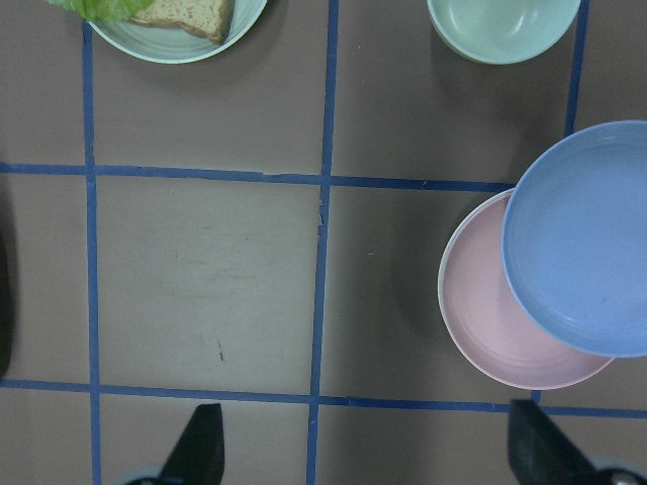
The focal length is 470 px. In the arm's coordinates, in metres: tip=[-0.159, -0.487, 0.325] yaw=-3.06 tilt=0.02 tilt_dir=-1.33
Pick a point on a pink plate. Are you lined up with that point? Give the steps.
Pink plate: at (497, 337)
Going straight down, the gripper lands at: (341, 267)
Offset right in the picture: about 0.163 m
Offset up in the picture: about -0.077 m
Picture right, in the arm's axes = (cos(yaw), sin(yaw)) = (cos(-3.06), sin(-3.06)) = (-0.997, -0.082)
Picture up, in the arm's axes = (-sin(yaw), cos(yaw)) = (0.082, -0.997)
Move = offset right * picture right + offset up * picture up = 0.163 * (-0.997, -0.082) + (-0.077) * (0.082, -0.997) = (-0.169, 0.063) m
Goal = tip + move = (-0.159, -0.487) + (-0.169, 0.063) = (-0.328, -0.424) m
Distance to move = sqrt((-0.169)^2 + 0.063^2) = 0.180 m
Lined up (within 0.02 m)? 0.180 >= 0.02, so no
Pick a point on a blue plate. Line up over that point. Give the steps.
Blue plate: at (573, 236)
Going straight down, the gripper lands at: (341, 267)
Offset right in the picture: about 0.230 m
Offset up in the picture: about 0.030 m
Picture right, in the arm's axes = (cos(yaw), sin(yaw)) = (cos(-3.06), sin(-3.06)) = (-0.997, -0.082)
Picture up, in the arm's axes = (-sin(yaw), cos(yaw)) = (0.082, -0.997)
Move = offset right * picture right + offset up * picture up = 0.230 * (-0.997, -0.082) + 0.030 * (0.082, -0.997) = (-0.227, -0.049) m
Goal = tip + move = (-0.159, -0.487) + (-0.227, -0.049) = (-0.386, -0.536) m
Distance to move = sqrt((-0.227)^2 + (-0.049)^2) = 0.232 m
Lined up to begin with (within 0.02 m)? 0.232 >= 0.02, so no
